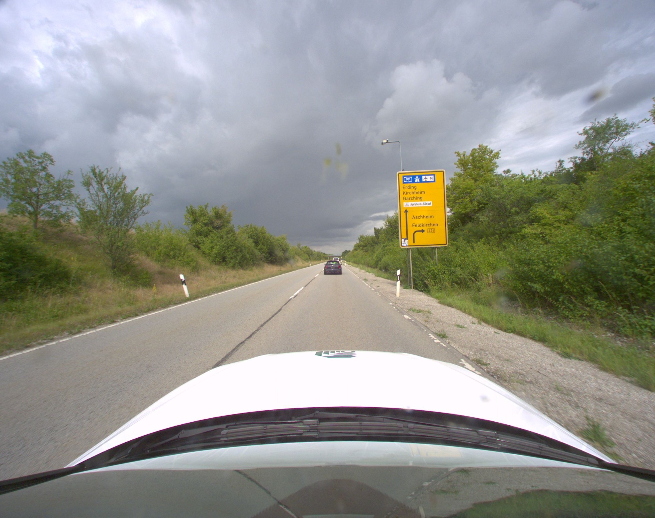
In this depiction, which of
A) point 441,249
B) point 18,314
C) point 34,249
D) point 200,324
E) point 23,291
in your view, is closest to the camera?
point 200,324

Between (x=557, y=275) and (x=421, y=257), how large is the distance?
774 cm

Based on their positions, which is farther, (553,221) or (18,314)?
(553,221)

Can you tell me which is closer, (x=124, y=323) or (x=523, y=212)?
(x=124, y=323)

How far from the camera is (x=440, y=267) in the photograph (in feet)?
38.6

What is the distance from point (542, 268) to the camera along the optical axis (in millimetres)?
6182

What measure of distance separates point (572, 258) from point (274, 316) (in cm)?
730

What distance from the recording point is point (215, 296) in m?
10.3

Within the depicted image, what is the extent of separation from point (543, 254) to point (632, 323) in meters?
2.52

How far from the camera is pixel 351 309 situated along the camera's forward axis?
731 cm

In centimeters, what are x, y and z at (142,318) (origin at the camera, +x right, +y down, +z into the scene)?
(-507, 160, 656)

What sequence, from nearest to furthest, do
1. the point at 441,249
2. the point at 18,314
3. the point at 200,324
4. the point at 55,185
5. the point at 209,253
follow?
the point at 200,324
the point at 18,314
the point at 55,185
the point at 441,249
the point at 209,253

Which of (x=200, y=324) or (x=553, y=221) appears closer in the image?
(x=200, y=324)

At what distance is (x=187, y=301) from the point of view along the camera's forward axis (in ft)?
30.8

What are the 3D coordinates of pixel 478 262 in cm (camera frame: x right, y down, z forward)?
(617, 22, 1030)

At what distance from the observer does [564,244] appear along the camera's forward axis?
19.1 feet

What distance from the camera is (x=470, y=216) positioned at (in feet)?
54.9

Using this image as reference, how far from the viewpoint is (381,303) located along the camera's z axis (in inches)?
318

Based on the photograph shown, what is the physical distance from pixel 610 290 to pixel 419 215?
7.83 m

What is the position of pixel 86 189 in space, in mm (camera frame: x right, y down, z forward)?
(-10930, -2996, 10907)

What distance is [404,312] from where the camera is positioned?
6.84 metres

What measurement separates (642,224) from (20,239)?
16493mm

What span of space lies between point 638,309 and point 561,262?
4.94 feet
